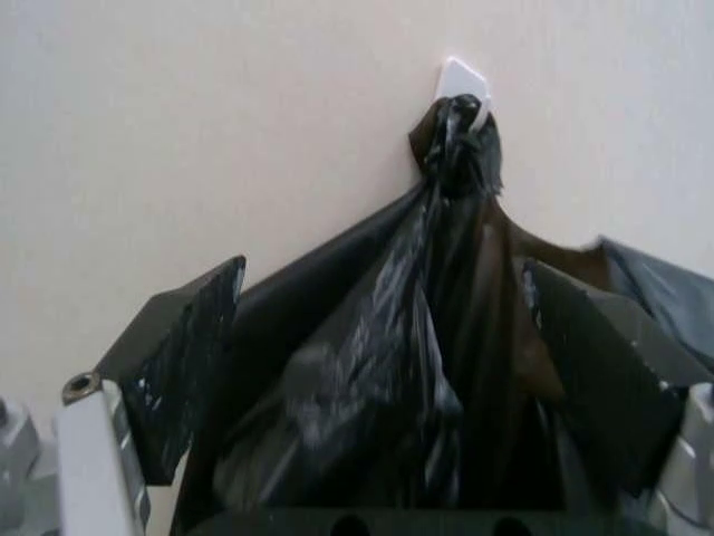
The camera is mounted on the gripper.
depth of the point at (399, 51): 278 mm
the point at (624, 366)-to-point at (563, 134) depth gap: 260 mm
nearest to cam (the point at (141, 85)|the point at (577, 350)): The point at (577, 350)
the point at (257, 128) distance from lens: 238 mm
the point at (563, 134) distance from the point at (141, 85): 353 mm
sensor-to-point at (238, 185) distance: 236 mm
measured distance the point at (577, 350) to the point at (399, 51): 231 mm
